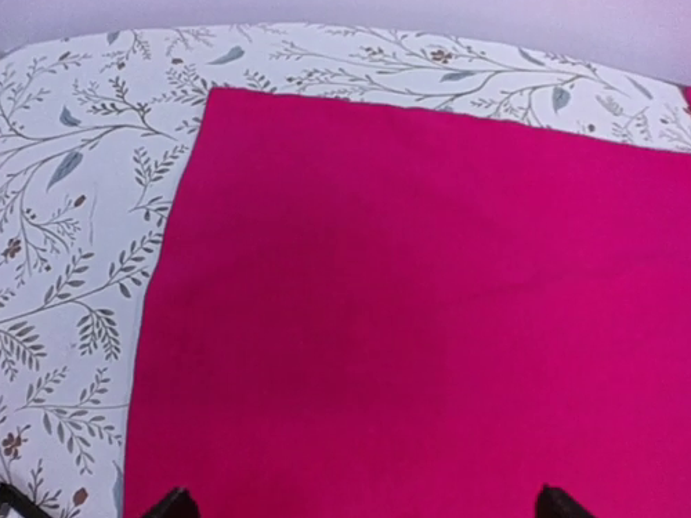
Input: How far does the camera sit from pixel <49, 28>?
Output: I'd say 318 mm.
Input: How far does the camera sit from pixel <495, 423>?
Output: I'd say 206 mm.
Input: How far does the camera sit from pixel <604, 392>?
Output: I'd say 214 mm.
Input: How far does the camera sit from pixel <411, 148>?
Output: I'd say 276 mm.
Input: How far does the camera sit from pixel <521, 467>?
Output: I'd say 197 mm.
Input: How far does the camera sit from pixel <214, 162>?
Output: I'd say 263 mm.
